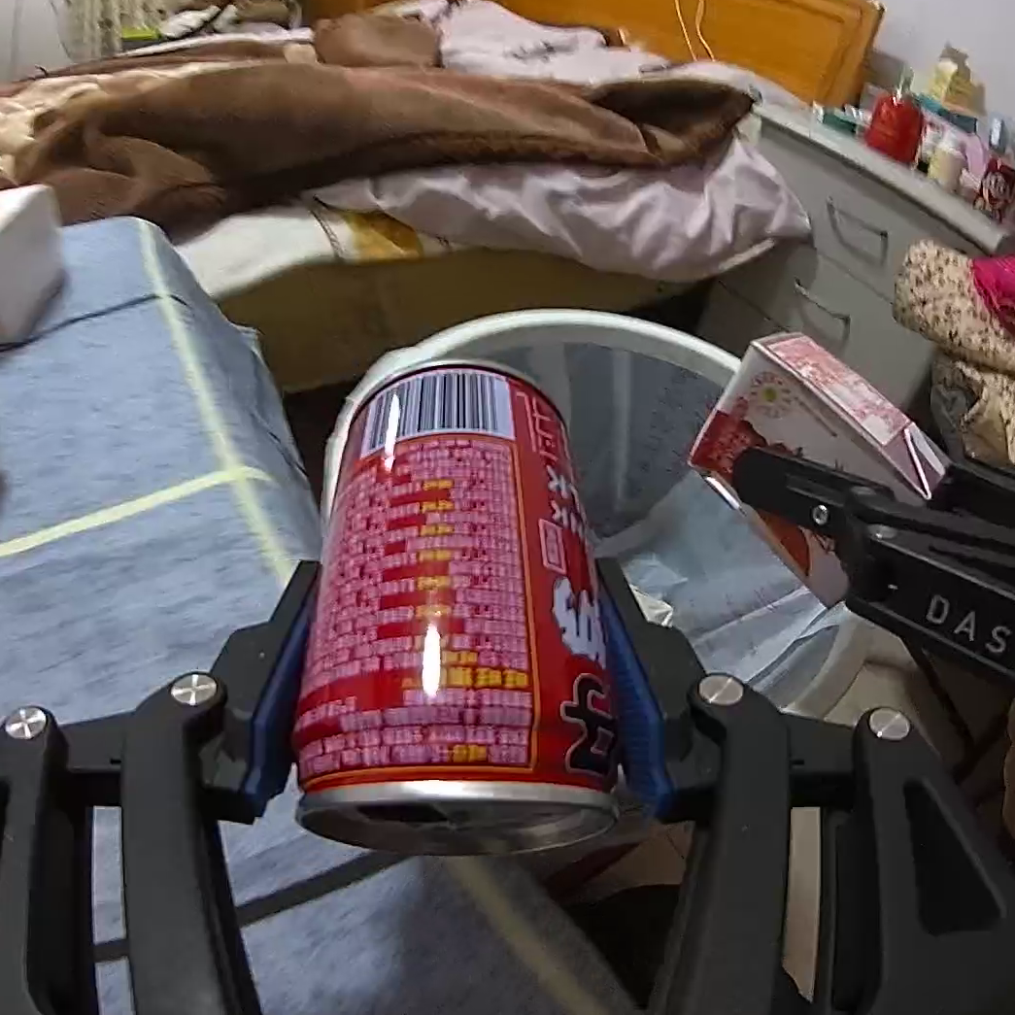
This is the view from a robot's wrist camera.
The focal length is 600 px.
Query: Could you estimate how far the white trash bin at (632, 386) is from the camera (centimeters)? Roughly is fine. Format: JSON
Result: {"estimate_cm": 33}
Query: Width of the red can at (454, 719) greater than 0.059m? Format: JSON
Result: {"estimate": false}
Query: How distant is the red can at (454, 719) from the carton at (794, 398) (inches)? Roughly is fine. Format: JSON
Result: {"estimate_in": 5}
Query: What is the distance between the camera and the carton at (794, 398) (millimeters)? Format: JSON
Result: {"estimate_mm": 147}
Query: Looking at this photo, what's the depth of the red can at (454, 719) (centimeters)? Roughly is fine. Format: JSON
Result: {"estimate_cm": 7}
